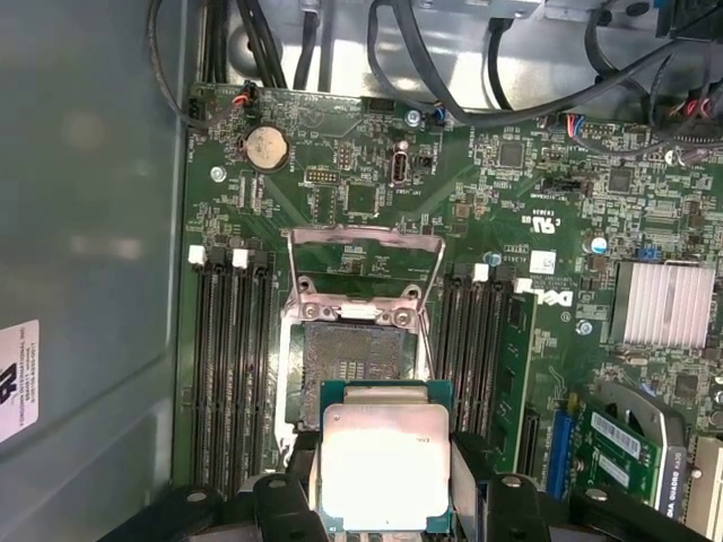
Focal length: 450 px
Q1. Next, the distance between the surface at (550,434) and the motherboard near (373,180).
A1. It's about 0.167 m.

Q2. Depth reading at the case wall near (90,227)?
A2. Close to 0.148 m.

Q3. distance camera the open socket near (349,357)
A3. The depth is 0.231 m.

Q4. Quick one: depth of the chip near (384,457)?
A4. I'd estimate 0.146 m.

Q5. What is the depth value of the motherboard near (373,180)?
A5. I'd estimate 0.227 m.

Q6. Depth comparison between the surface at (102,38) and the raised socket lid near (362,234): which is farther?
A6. The raised socket lid near (362,234) is the more distant one.

